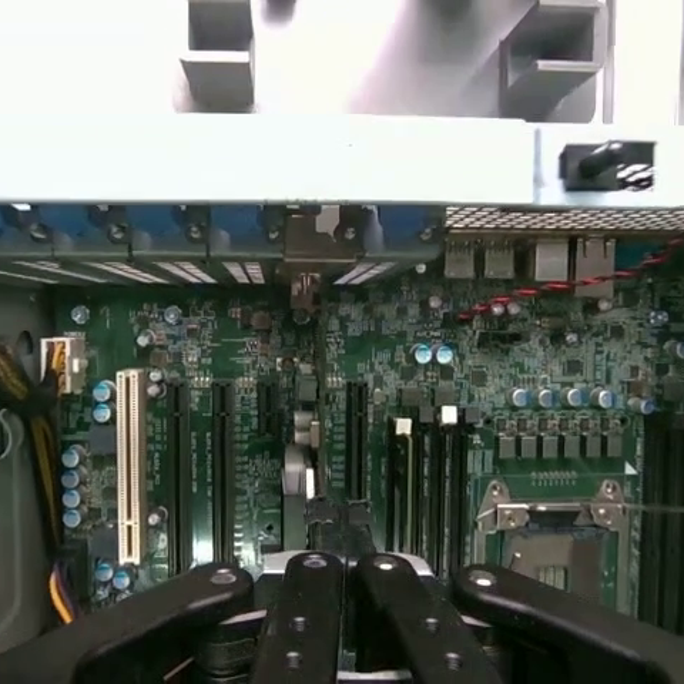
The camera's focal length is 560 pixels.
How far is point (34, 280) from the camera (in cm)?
22.2
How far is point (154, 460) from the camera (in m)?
0.256
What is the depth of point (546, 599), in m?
0.093
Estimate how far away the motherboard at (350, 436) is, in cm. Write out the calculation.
Actual span ~ 27.5 cm
Edges: (61, 433), (646, 440)
Span in the image = sqrt((646 - 61)**2 + (440 - 433)**2) = 585 px
Depth = focal length * actual span / span in the image = 560 * 27.5 / 585 = 26.3 cm
